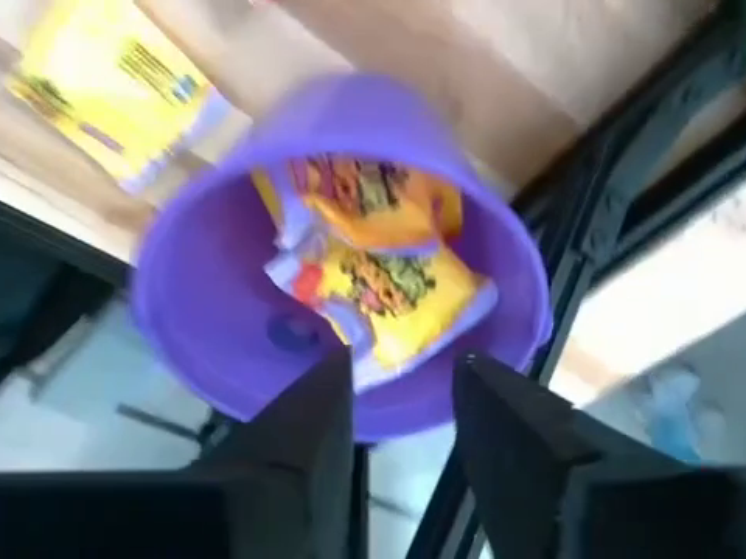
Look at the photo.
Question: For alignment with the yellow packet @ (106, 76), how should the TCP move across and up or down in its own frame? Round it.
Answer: Left 13 cm, then up 6 cm.

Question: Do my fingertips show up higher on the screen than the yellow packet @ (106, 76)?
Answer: Nope.

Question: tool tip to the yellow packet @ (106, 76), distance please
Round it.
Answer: Around 21 cm.

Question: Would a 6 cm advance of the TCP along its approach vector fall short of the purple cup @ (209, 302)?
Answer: Yep.

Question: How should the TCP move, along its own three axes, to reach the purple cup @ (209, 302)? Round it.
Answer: Left 8 cm, then down 3 cm, then forward 11 cm.

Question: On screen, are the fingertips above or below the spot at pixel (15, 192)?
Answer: Below.

